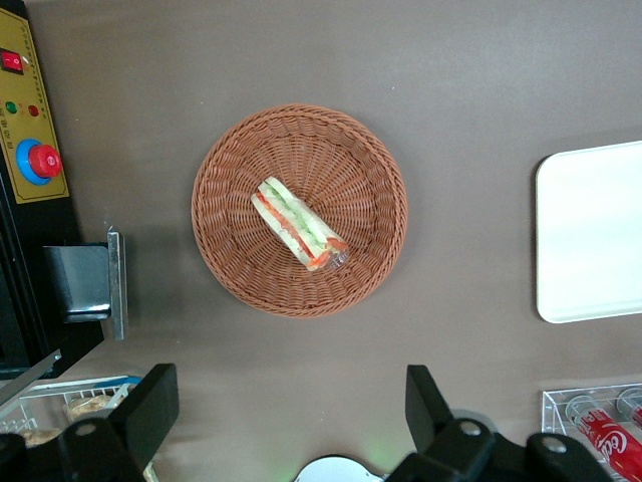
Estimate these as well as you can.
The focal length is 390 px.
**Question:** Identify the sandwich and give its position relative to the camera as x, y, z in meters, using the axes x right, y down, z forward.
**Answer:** -0.032, -0.030, 0.487

